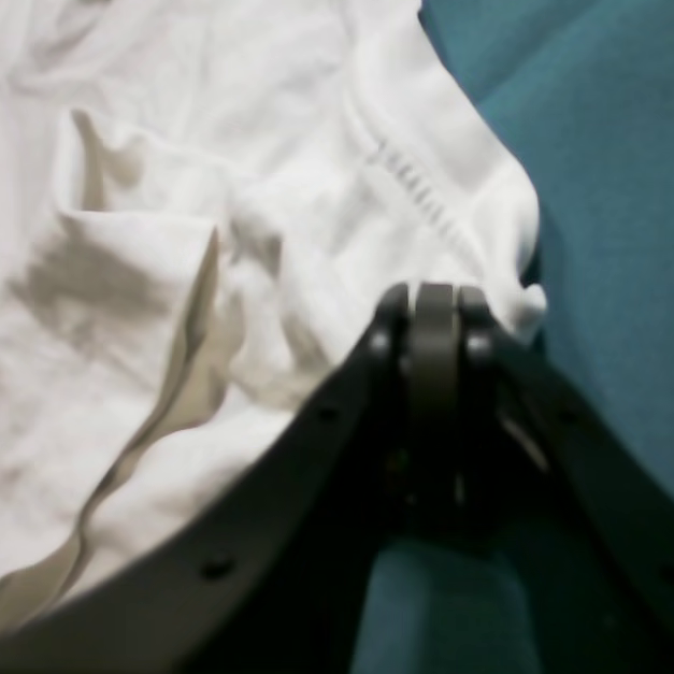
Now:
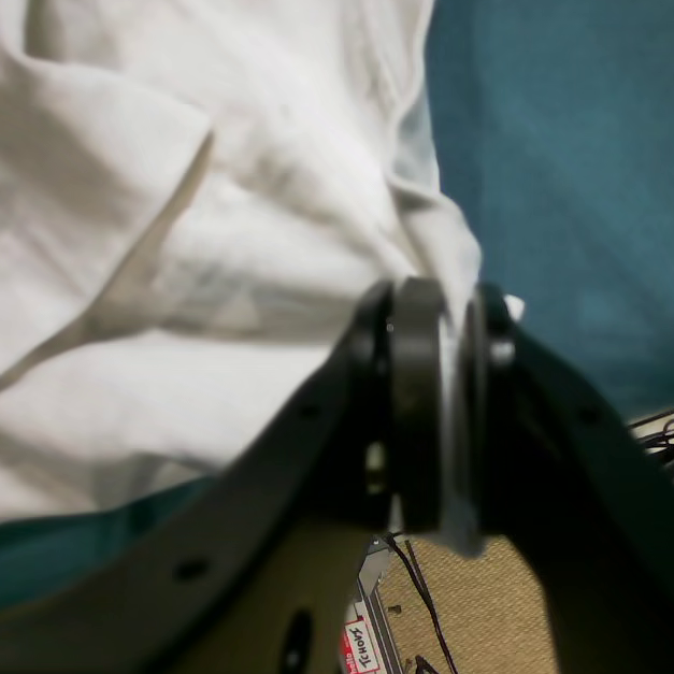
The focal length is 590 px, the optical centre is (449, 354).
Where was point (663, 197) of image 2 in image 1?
out of view
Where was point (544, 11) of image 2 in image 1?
[577, 297]
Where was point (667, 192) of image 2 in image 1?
out of view
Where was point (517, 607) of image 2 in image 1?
out of view
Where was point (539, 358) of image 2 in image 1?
on the gripper
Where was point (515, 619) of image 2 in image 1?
out of view
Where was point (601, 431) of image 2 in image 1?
on the gripper
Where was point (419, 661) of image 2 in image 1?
out of view
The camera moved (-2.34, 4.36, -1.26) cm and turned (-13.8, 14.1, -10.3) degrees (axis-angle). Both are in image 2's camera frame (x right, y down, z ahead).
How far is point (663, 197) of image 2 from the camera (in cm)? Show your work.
In image 1: out of view, so can't triangulate
Estimated depth ~ 14.5 cm
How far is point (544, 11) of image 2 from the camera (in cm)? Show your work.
In image 1: (577, 297)
Lens distortion: small
Without the rotation = (577, 297) rotated by (13.8, -14.1, 10.3) degrees = (454, 162)
Shift in y = 162 - 11 = 151 px
Pixels from centre = 162 - 354 = -192 px
Depth = (focal length * move down - pixels from centre * move ahead) / shift = (590 * 4.36 - (-192) * (-1.26)) / 151 = (2572.4 - 241.92) / 151 = 2330.48 / 151 = 15.4 cm
